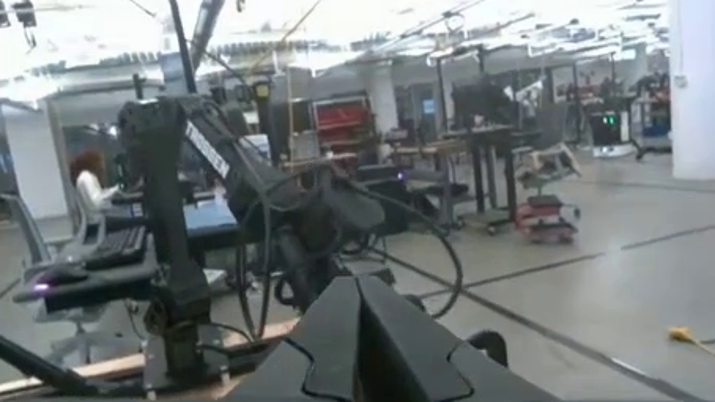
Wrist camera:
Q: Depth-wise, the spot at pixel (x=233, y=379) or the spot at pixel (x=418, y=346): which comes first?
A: the spot at pixel (x=418, y=346)
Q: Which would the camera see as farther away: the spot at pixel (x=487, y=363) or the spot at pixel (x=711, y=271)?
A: the spot at pixel (x=711, y=271)
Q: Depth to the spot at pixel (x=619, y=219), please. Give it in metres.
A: approx. 4.6 m
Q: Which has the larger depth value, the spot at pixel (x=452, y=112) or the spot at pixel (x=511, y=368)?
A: the spot at pixel (x=452, y=112)
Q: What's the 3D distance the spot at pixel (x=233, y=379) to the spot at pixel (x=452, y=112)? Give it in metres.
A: approx. 4.3 m
